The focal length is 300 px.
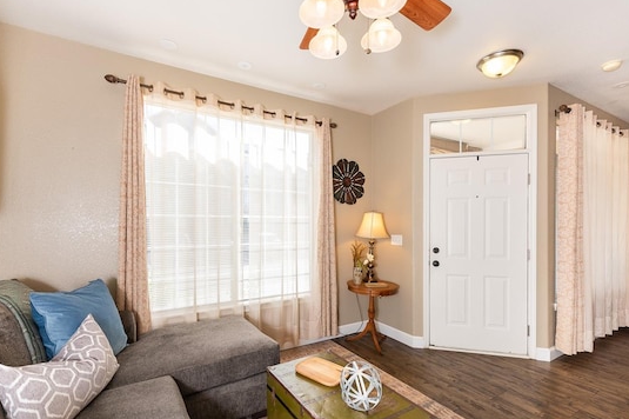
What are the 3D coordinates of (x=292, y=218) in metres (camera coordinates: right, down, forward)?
(-0.24, 0.10, 3.09)

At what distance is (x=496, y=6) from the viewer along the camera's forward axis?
6.36ft

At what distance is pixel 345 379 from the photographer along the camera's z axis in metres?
1.36

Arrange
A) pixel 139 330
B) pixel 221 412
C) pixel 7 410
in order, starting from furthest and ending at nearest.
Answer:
pixel 139 330
pixel 221 412
pixel 7 410

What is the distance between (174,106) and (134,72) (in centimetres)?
38

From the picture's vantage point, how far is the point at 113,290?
2286 millimetres

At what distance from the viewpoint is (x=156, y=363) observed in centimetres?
176

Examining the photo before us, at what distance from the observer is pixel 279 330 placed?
9.79 ft

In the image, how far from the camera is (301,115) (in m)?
3.22

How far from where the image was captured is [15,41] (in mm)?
2052

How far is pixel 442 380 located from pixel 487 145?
7.45 feet

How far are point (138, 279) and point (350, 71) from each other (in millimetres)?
2490

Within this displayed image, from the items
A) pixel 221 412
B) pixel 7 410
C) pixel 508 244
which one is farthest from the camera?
pixel 508 244

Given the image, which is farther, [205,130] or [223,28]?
[205,130]

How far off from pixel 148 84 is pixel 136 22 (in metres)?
0.51

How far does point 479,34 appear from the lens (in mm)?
2218

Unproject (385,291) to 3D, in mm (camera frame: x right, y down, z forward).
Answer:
(720, 847, 3109)

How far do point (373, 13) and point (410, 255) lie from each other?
8.41 feet

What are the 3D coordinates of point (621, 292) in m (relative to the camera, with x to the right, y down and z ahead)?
(3.76, 1.03, 3.79)

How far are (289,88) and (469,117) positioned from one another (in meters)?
1.86

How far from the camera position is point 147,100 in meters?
2.45

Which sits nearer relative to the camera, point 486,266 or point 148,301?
point 148,301
